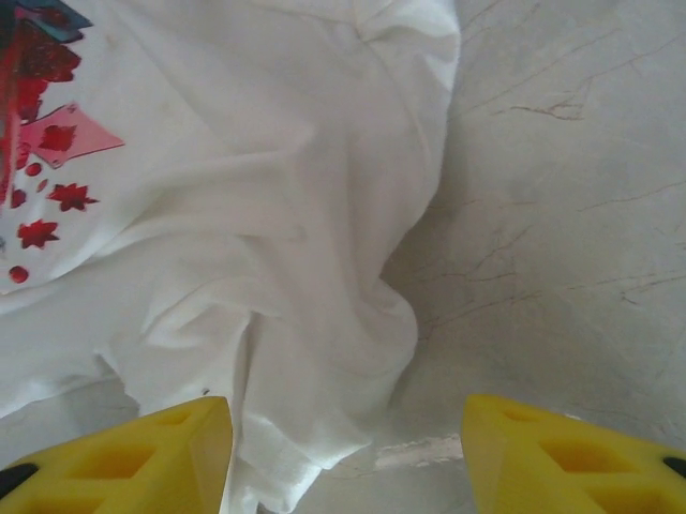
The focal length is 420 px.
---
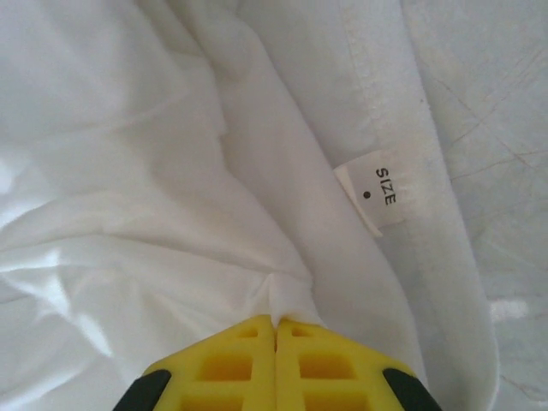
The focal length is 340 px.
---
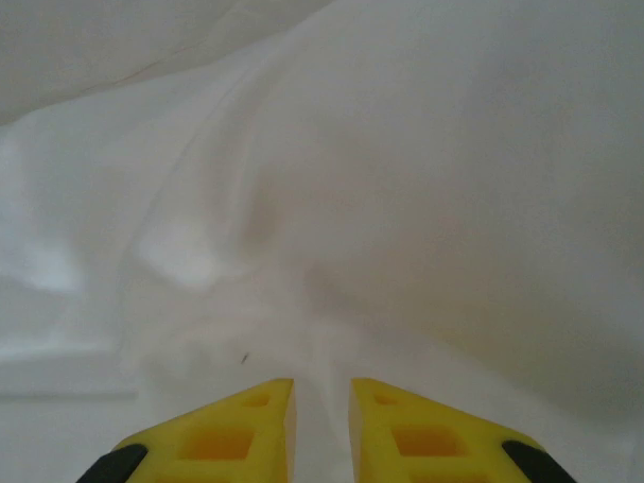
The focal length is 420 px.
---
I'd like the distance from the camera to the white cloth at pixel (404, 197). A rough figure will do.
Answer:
12 centimeters
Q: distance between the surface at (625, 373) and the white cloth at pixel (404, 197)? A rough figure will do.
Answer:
8 centimeters
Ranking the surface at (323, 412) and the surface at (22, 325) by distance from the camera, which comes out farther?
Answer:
the surface at (22, 325)
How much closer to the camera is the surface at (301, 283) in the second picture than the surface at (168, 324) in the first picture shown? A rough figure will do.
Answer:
6 centimeters
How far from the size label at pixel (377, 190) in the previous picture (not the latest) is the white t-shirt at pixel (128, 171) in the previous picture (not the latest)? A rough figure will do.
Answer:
9 centimeters
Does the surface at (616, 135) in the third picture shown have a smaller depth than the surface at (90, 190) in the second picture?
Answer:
yes
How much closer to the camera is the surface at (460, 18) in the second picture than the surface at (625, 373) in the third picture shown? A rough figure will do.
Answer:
3 centimeters
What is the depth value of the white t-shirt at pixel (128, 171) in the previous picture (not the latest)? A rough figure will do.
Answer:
12 centimeters
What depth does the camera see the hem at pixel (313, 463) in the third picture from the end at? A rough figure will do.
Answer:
14 centimeters
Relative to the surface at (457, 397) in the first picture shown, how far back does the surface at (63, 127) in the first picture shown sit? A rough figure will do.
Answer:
6 centimeters
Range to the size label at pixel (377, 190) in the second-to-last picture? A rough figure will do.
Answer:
11 centimeters
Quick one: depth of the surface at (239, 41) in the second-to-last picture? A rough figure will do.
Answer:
11 centimeters
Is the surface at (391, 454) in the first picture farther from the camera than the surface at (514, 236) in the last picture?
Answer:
yes
